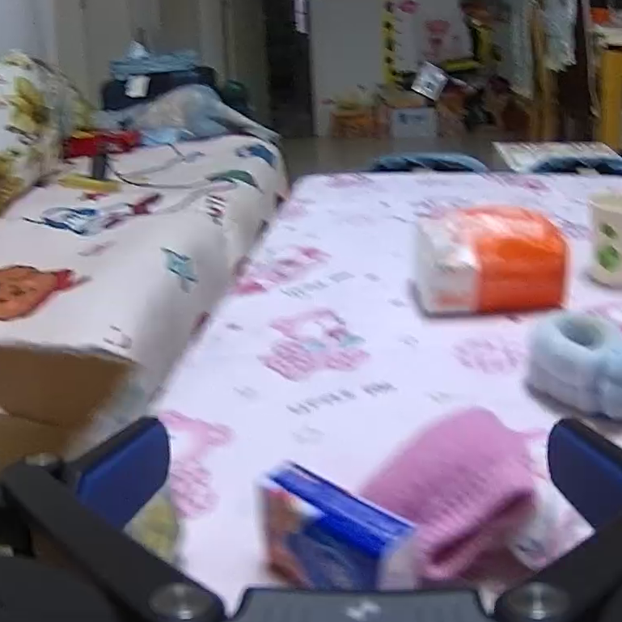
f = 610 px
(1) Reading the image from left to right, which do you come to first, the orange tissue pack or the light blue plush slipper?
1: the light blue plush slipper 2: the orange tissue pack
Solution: 2
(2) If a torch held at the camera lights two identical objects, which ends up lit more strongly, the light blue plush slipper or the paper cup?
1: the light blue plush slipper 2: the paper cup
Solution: 1
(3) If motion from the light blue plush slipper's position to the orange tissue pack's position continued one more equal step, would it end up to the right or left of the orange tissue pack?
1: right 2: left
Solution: 2
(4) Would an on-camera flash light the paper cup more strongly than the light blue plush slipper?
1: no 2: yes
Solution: 1
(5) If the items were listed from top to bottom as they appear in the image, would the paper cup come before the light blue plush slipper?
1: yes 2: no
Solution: 1
